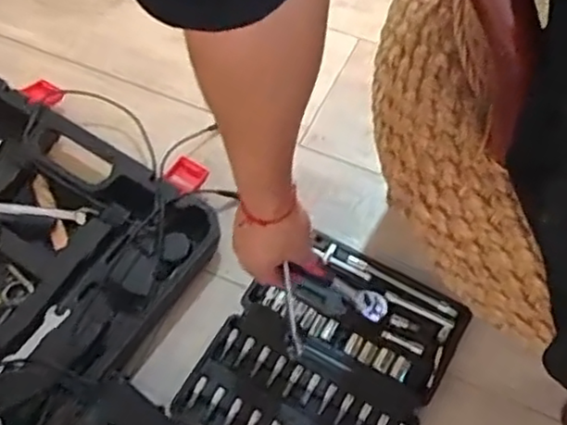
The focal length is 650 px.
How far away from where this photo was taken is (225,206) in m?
0.80

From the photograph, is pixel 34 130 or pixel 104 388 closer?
pixel 104 388

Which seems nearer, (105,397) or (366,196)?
(105,397)

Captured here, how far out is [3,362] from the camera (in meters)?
0.69

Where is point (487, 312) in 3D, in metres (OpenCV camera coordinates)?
(0.150, 0.074, 0.469)

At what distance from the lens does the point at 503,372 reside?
674 millimetres

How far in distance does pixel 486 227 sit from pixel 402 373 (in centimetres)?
28.5

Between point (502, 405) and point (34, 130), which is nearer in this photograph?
point (502, 405)

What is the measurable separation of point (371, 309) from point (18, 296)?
382 millimetres

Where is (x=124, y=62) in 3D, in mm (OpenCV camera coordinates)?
(-217, -208, 928)

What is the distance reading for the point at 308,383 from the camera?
0.68 metres

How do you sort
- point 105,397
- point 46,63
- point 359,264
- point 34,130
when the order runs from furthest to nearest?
point 46,63
point 34,130
point 359,264
point 105,397

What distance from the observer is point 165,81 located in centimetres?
88.8

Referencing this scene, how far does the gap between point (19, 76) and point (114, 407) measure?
51.3cm

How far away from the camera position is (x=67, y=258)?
75.7 centimetres

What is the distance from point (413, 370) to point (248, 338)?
17.7cm

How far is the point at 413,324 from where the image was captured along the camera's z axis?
2.261 ft

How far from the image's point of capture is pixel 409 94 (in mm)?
477

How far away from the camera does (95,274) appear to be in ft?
2.43

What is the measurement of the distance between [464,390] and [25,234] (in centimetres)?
51.8

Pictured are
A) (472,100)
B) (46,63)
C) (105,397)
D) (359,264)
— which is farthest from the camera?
(46,63)

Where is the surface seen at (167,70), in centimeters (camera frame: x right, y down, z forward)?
(-15.4, -19.0, 89.4)

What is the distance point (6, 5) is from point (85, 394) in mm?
631
